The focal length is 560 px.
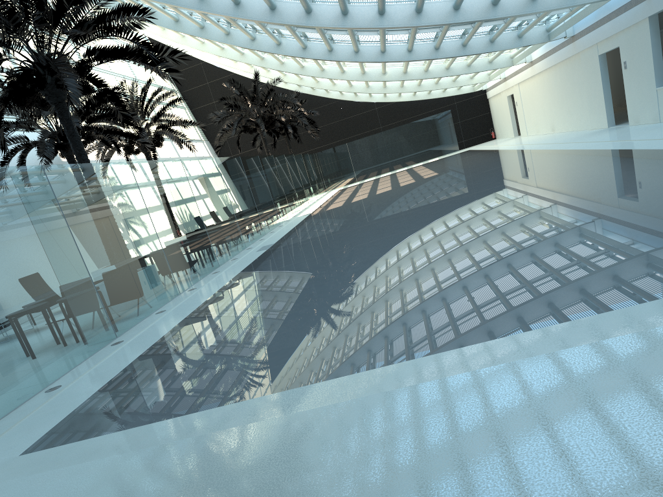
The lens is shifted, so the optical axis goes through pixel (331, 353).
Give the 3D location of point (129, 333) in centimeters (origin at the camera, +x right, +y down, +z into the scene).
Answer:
(-315, -31, 879)

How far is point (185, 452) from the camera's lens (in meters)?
3.76

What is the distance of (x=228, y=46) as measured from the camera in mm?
26274

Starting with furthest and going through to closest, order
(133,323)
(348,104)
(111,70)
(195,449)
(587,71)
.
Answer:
(348,104), (111,70), (587,71), (133,323), (195,449)

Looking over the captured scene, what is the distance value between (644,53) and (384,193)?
9.40m

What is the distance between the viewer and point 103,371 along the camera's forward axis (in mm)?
6965

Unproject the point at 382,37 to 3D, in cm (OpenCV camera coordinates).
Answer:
(160, -986, 1759)

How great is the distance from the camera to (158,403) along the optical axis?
16.7 feet

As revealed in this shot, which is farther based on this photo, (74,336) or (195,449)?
(74,336)

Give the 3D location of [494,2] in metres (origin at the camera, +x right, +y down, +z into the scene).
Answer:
(4.08, -8.81, 14.16)

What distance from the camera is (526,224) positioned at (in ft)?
25.5

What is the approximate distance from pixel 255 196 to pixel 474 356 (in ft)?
54.7

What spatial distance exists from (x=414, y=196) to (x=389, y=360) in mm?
13495

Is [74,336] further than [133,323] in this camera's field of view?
No

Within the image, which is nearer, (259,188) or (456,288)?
(456,288)

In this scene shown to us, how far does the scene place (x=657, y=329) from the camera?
3.39 metres

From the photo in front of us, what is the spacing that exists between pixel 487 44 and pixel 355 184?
18490 millimetres

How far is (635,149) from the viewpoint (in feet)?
38.8

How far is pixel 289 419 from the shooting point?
3.77m

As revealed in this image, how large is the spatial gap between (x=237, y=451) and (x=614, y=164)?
33.8 feet

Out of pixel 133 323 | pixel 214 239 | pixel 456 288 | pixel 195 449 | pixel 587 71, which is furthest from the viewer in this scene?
pixel 587 71

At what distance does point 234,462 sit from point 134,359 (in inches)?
167

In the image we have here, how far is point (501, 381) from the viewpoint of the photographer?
3.35 metres
